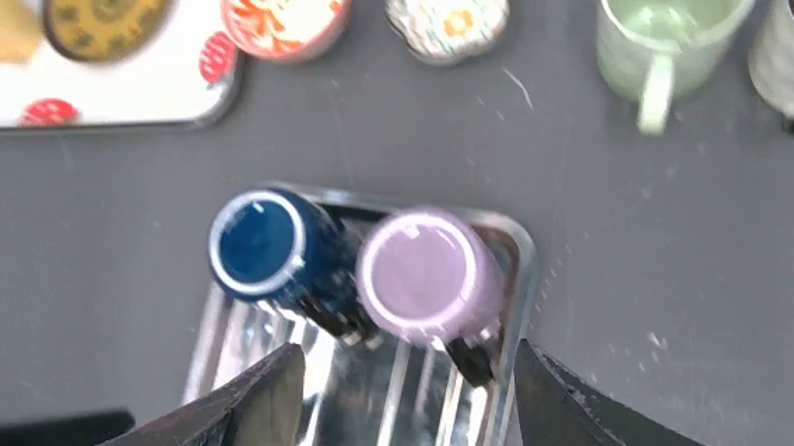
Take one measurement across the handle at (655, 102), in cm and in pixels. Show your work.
Actual span: about 4.5 cm
Edge pixels: (651, 133), (662, 57)
Apparent span = sqrt((662 - 651)^2 + (133 - 57)^2) = 77 px
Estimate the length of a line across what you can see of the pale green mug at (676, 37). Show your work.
Actual span: about 8.0 cm
Edge pixels: (597, 37), (733, 37)
Apparent span = 733 - 597 = 136 px
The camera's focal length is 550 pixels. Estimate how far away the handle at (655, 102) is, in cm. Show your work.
Depth = focal length * actual span / apparent span = 550 * 4.5 / 77 = 32.1 cm
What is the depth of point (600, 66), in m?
0.398
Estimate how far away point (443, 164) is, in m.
0.437
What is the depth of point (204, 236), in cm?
48.1
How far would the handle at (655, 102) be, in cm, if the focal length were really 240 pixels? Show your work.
Depth = focal length * actual span / apparent span = 240 * 4.5 / 77 = 14.0 cm
